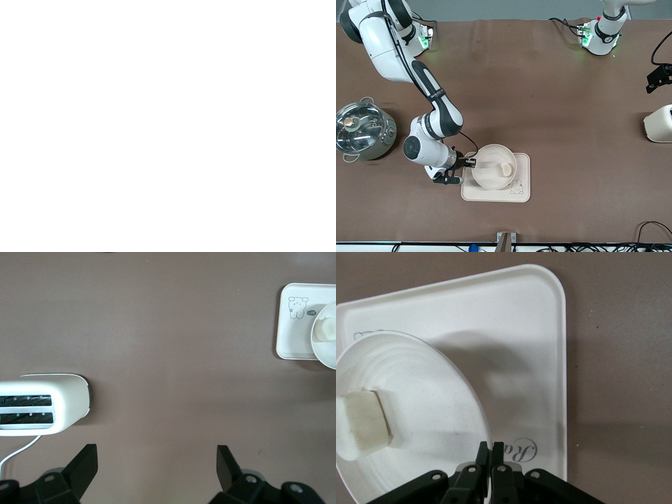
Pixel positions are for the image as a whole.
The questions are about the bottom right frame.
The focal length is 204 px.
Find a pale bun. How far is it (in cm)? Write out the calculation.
Position in the image: (362, 422)
Opposite edges: (348, 393), (367, 455)
Apparent size = √((367 - 348)² + (455 - 393)²) = 65 px
Physical size ≈ 5.7 cm
Distance = focal length · physical size / apparent size = 204 · 5.7 / 65 = 17.9 cm
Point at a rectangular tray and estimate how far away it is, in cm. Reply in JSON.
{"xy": [520, 320], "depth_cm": 18.3}
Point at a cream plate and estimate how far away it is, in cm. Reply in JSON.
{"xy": [431, 399], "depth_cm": 17.8}
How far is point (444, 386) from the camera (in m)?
0.170
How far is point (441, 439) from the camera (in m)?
0.183
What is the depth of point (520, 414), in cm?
19.8
